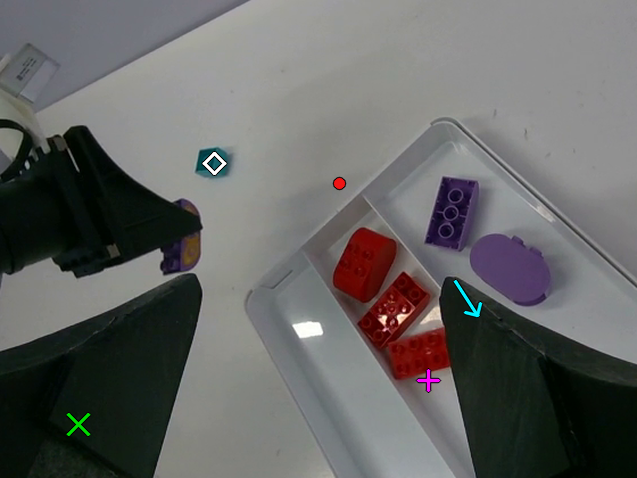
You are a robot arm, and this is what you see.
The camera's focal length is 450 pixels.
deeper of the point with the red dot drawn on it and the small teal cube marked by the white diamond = the small teal cube marked by the white diamond
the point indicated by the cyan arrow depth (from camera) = 10.9 centimeters
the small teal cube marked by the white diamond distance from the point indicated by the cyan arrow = 48.0 centimeters
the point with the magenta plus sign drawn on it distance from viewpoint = 37.3 centimeters
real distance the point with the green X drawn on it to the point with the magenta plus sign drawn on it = 33.1 centimeters
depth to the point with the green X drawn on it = 8.3 centimeters
